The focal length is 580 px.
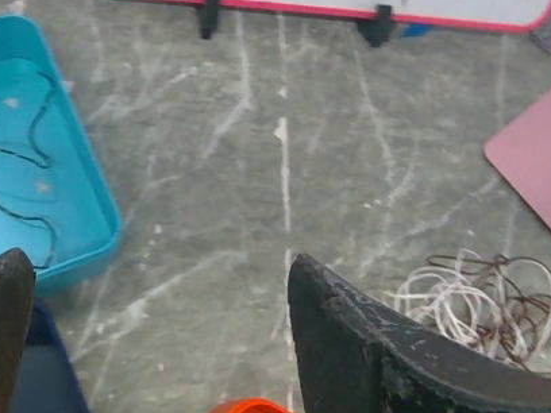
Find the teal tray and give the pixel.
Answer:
[92, 182]

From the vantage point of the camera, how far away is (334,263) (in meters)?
0.463

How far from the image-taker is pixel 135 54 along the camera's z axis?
466mm

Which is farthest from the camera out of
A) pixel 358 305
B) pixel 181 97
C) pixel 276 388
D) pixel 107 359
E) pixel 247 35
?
pixel 247 35

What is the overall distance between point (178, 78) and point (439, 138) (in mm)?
236

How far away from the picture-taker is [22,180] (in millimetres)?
398

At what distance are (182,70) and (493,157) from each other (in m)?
0.285

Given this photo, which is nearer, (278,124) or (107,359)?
(107,359)

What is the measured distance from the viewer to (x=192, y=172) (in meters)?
0.448

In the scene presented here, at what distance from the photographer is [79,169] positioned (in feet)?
1.362

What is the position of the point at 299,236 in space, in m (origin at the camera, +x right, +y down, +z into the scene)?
(0.017, 0.023, 0.460)

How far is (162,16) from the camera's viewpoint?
1.596 ft

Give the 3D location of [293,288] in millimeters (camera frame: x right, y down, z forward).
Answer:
(4, 19, 143)

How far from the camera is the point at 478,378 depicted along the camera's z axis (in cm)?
7.6

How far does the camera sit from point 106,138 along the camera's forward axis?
0.433 meters

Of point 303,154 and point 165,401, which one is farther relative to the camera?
point 303,154

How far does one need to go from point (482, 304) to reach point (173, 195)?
0.261m

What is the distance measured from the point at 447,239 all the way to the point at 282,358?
177 mm
